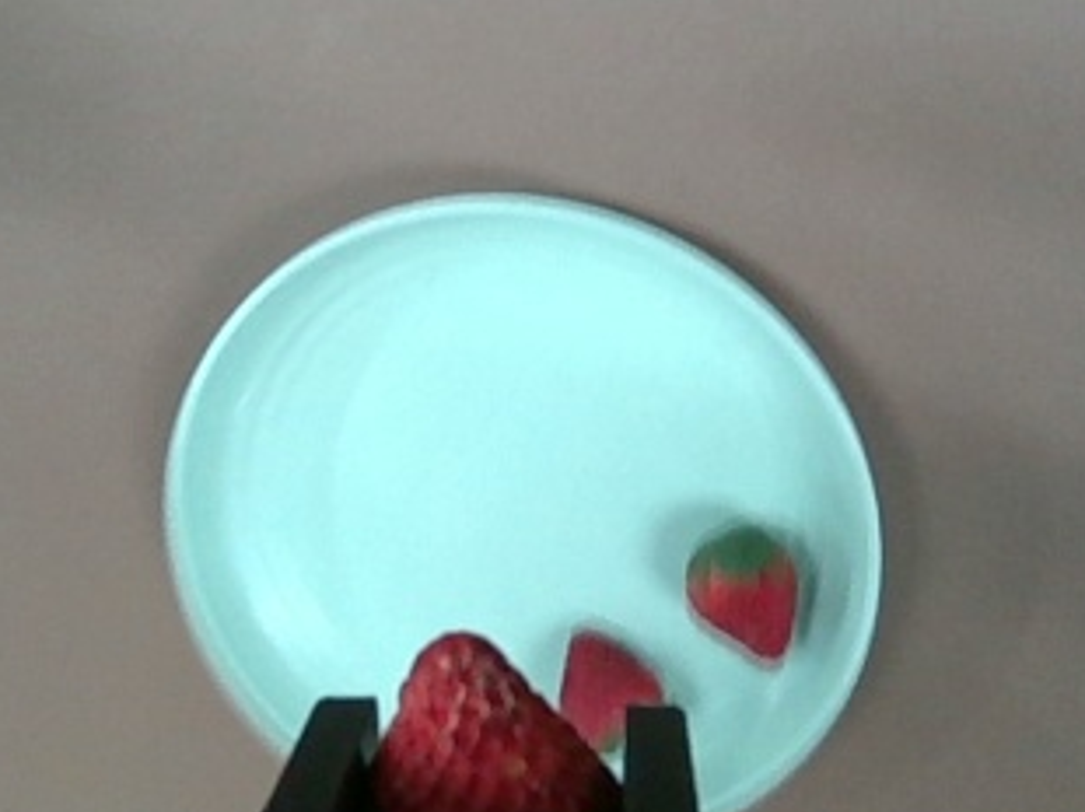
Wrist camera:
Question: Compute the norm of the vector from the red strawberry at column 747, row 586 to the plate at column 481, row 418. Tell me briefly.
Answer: That's roughly 3.4 in.

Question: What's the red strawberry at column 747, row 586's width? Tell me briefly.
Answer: I'd say 1.3 in.

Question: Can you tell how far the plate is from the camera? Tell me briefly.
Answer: 15.2 in or so.

